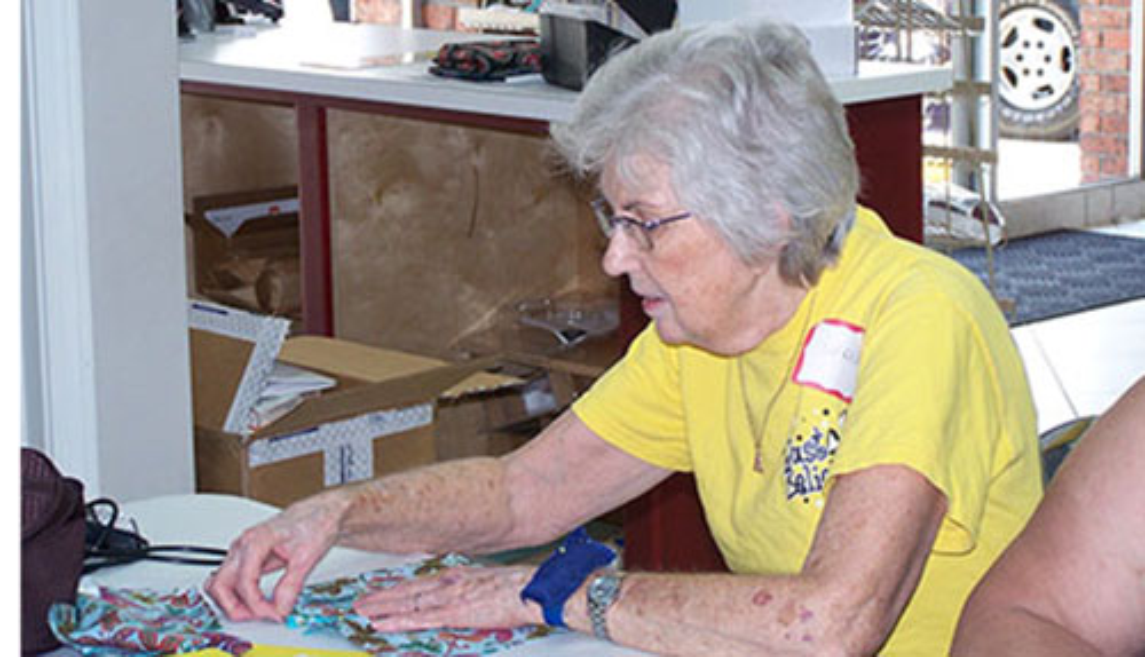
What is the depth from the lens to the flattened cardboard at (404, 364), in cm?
306.5
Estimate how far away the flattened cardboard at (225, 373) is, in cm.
282.1
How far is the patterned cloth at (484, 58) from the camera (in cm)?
319.3
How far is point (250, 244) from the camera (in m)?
3.957
